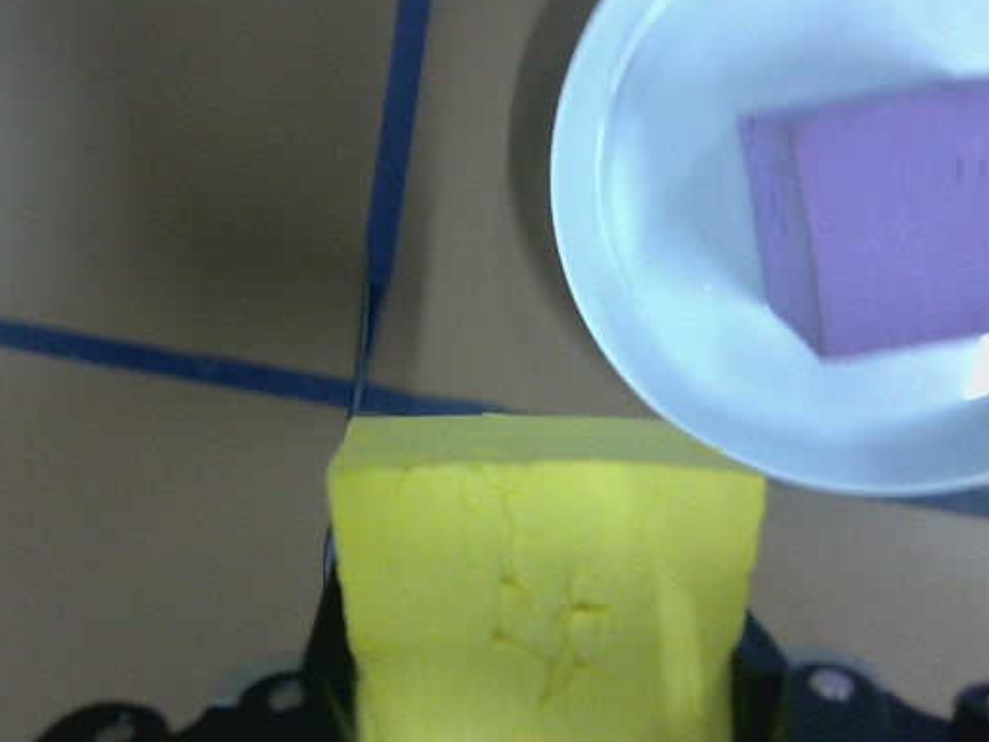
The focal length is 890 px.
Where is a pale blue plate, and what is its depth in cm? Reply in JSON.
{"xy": [681, 205], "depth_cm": 26.1}
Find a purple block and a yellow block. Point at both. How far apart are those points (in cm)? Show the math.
Purple block: pixel (921, 218), depth ≈ 19.3 cm
Yellow block: pixel (544, 570), depth ≈ 12.2 cm
Difference in the image plane ≈ 10.4 cm
Depth difference = 19.3 − 12.2 = 7.1 cm
Straight-line distance = √(difference in the image plane² + depth difference²) = √(10.4² + 7.1²) = 12.6 cm
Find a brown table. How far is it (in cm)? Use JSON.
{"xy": [87, 113], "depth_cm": 28.3}
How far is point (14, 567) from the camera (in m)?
0.312
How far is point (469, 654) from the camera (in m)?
0.124
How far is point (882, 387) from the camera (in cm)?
26.1
